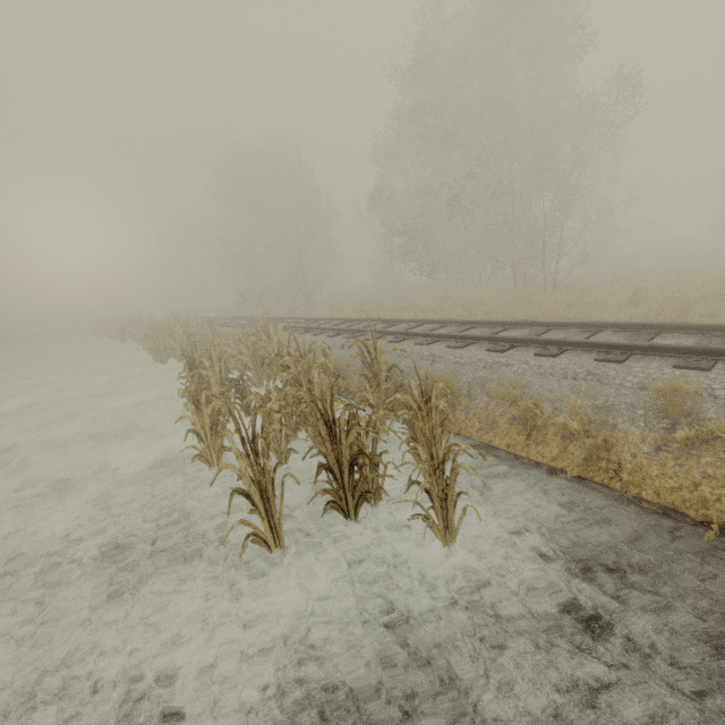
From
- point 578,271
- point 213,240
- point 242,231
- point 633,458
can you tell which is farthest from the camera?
point 213,240

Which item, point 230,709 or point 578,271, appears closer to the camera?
point 230,709

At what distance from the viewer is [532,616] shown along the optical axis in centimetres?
290

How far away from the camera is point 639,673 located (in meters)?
2.43

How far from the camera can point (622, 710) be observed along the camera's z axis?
2.26m

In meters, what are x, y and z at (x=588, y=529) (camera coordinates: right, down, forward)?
(2.24, 1.65, 3.59)

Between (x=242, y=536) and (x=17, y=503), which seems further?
(x=17, y=503)

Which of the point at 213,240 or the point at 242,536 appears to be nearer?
the point at 242,536

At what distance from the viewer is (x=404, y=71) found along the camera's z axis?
23.8m

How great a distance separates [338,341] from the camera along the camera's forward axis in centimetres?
1106

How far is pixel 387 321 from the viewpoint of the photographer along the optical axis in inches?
490

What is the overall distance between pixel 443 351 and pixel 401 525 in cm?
458

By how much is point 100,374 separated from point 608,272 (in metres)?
26.6

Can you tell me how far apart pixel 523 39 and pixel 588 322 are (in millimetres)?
18965

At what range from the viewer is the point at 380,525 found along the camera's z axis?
166 inches

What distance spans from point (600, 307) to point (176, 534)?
13.0 meters

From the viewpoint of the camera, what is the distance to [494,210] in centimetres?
1927

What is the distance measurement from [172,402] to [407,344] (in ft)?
23.1

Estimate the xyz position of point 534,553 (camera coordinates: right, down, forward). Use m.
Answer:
(1.65, 1.83, 3.48)

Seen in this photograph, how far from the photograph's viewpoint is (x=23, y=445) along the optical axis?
8.80 metres

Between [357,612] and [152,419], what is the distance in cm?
823

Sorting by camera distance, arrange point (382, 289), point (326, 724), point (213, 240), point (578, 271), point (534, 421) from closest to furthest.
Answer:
point (326, 724), point (534, 421), point (578, 271), point (382, 289), point (213, 240)
